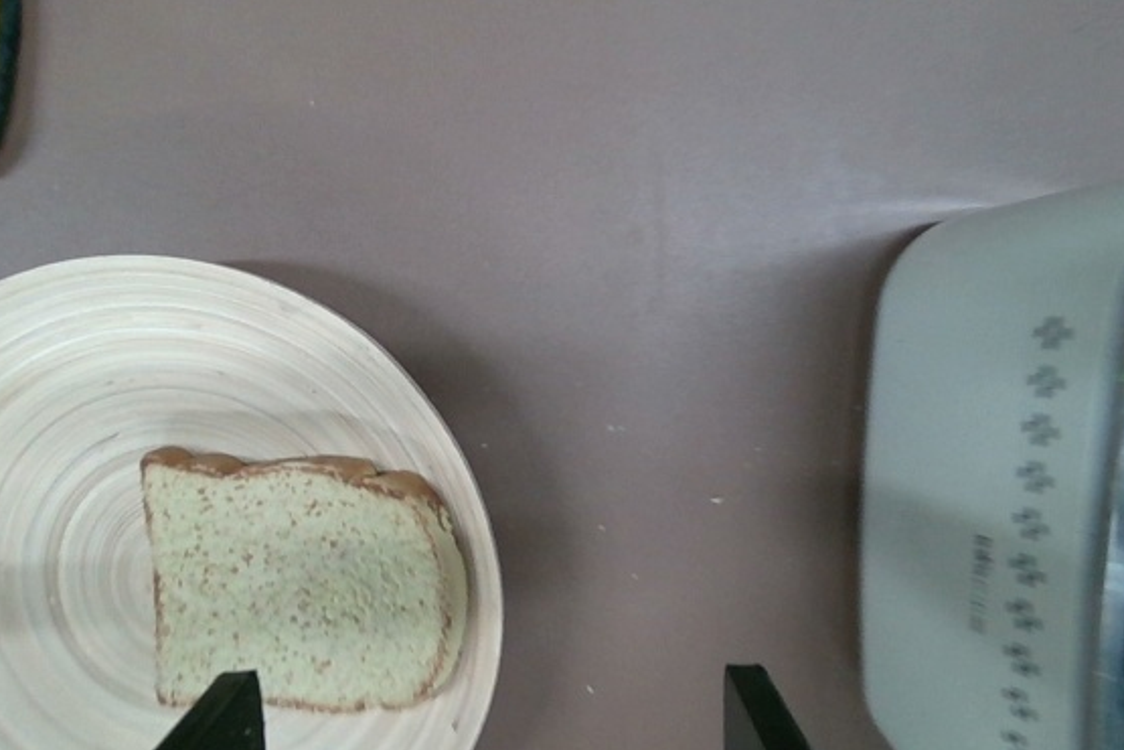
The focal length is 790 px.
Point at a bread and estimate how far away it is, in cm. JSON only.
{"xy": [308, 570], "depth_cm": 33.6}
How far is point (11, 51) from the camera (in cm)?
34.7
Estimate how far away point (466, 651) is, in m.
0.335
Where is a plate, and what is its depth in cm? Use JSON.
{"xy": [35, 394], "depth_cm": 34.6}
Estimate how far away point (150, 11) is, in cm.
34.8
